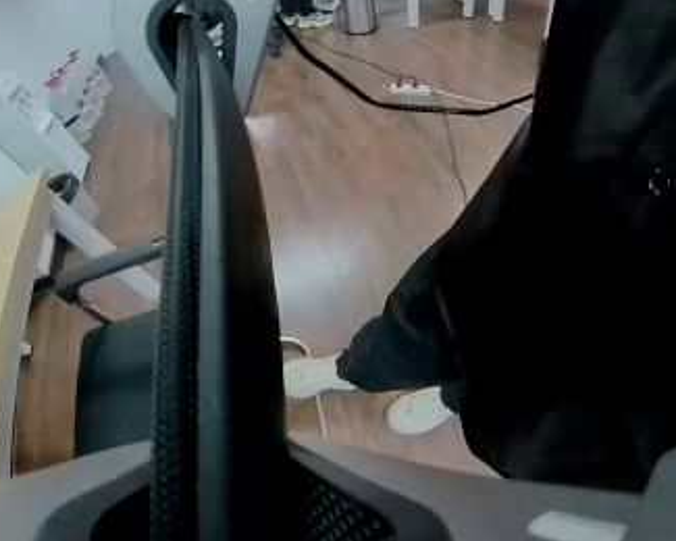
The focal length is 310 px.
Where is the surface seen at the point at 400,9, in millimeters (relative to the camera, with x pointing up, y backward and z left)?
(2081, -2220, -644)

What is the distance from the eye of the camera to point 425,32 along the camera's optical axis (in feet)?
6.533

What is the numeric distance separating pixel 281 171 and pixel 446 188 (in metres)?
0.725

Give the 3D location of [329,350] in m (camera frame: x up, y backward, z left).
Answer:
(-0.268, -1.052, 0.022)

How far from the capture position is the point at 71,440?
0.870 metres

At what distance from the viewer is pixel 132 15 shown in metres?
0.117

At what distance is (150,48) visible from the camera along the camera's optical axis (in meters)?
0.135

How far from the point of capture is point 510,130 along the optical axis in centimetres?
147.8

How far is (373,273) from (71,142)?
6.946 ft

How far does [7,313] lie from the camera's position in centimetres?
31.4

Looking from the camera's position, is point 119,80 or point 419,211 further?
point 119,80

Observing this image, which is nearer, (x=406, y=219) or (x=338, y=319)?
(x=338, y=319)

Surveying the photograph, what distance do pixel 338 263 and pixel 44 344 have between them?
1.461 metres

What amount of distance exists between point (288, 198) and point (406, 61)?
1262mm

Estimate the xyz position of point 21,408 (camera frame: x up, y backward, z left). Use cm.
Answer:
(-69.2, -90.1, 143.7)

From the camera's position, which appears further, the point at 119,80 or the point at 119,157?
the point at 119,80

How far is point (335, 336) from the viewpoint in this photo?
1.073m

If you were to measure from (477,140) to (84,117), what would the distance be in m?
2.723

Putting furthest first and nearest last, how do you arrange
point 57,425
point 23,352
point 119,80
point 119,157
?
1. point 119,80
2. point 119,157
3. point 23,352
4. point 57,425

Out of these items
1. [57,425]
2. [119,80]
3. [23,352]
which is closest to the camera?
[57,425]

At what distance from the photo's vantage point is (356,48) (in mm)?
1934

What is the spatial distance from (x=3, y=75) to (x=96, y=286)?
1407 mm

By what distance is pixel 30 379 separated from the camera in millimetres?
968
